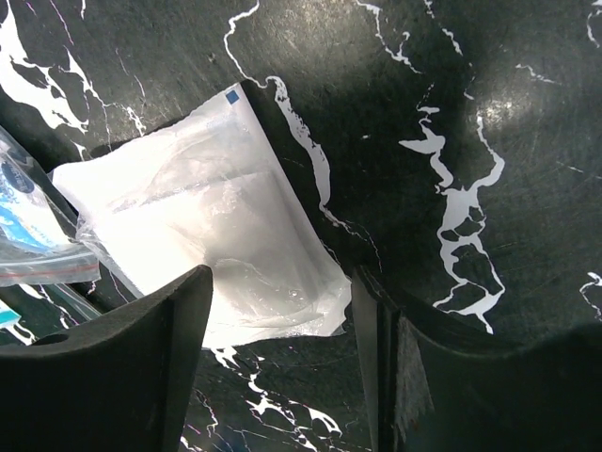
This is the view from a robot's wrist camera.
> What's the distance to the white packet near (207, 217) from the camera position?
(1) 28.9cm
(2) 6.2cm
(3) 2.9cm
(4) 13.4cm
(4)
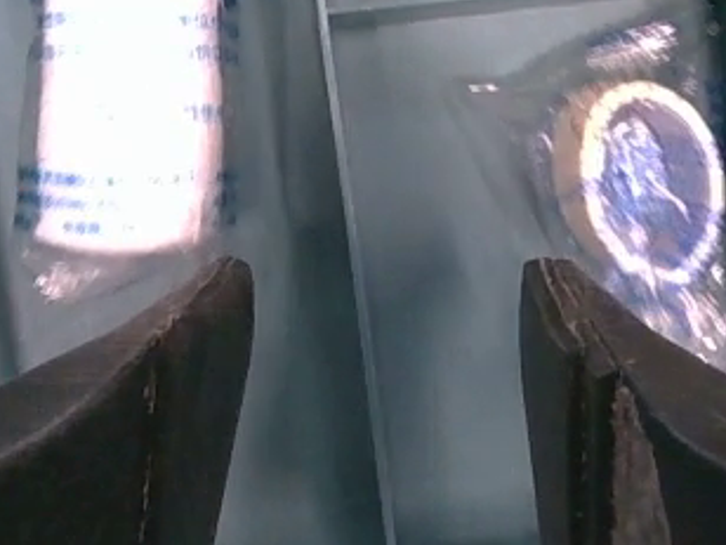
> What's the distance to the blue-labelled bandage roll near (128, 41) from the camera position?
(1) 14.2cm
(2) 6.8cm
(1)
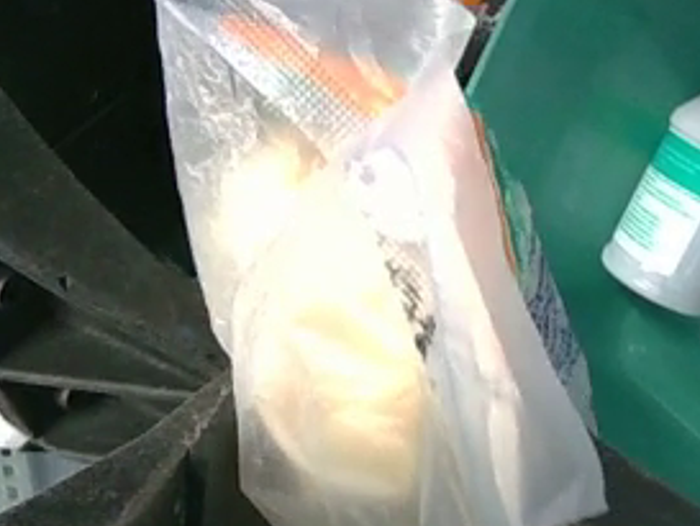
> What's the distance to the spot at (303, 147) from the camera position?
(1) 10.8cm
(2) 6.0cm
(1)
